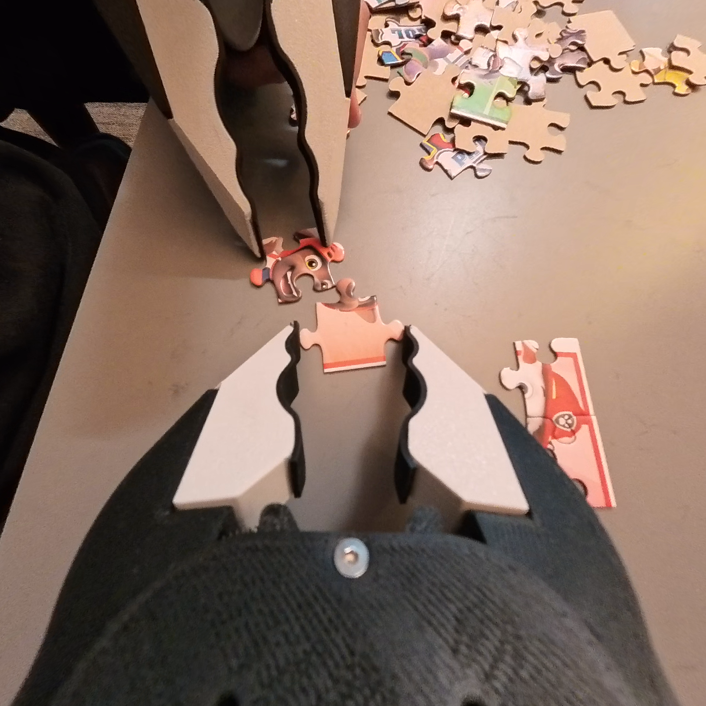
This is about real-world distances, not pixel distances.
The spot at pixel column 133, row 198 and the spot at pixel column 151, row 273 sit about 2.1 in from each other.
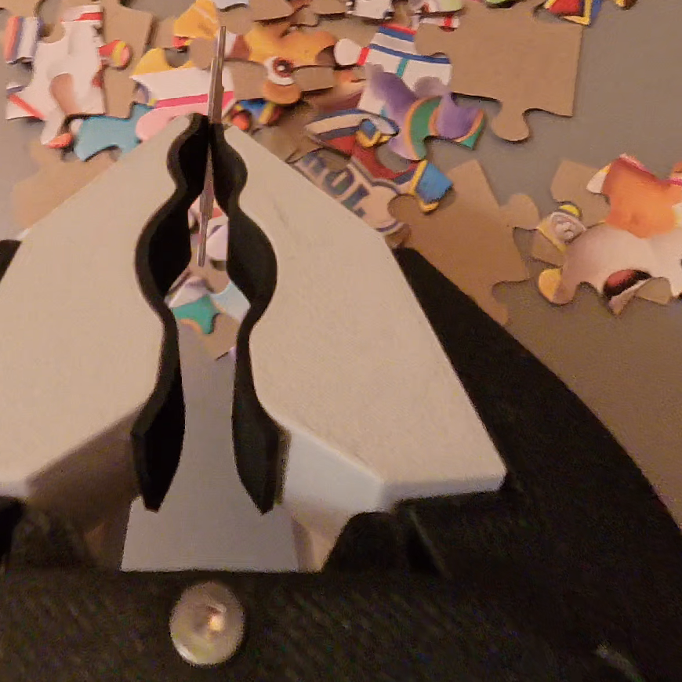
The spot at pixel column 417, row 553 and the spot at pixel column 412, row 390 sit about 0.7 in from each other.
